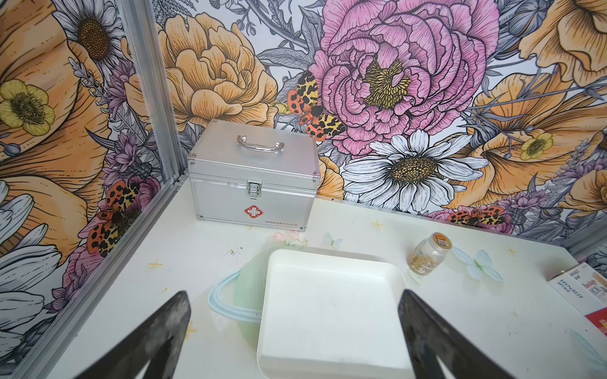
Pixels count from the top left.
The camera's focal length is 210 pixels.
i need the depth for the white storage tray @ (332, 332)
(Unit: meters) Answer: It's about 0.368 meters away.
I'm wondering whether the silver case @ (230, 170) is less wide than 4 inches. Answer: no
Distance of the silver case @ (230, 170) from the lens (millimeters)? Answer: The silver case @ (230, 170) sits about 404 millimeters away.
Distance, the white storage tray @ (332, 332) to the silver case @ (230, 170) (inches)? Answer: Straight line: 12.8 inches.
